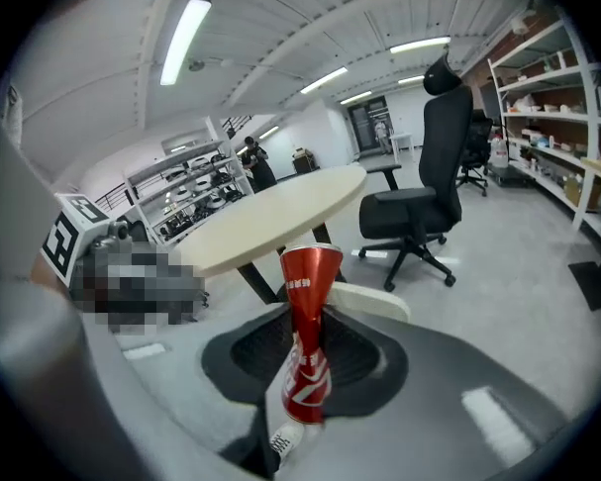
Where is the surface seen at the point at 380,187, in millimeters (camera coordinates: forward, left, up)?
(2226, -1348, 885)

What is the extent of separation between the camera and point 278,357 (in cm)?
8.2

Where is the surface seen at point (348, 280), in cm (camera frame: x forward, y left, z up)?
(99.9, -32.9, -28.3)

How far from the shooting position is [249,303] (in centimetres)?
129.1

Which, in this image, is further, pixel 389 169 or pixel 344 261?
pixel 344 261

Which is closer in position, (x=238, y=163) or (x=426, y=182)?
(x=426, y=182)

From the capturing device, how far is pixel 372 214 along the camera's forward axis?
73.4 cm

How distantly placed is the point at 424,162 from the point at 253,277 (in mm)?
1091

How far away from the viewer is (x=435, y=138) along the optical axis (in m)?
0.469

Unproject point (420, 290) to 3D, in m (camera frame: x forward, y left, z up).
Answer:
(0.682, -0.668, -0.293)

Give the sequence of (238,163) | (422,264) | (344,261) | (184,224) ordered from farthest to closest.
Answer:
1. (238,163)
2. (184,224)
3. (344,261)
4. (422,264)

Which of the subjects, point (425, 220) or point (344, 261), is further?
point (344, 261)

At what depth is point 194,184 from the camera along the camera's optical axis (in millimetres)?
2109

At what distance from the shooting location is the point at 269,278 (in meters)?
1.452

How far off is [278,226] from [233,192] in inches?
112.75

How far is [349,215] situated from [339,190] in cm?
153.9

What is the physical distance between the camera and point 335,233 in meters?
1.590

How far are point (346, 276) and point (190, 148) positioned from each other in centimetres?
284.5

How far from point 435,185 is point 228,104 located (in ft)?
12.775

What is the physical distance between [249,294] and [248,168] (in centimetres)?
247.9

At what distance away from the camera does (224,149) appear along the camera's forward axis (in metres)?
2.531

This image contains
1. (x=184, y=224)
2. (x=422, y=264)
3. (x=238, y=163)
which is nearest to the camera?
(x=422, y=264)

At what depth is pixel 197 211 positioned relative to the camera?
2.341m
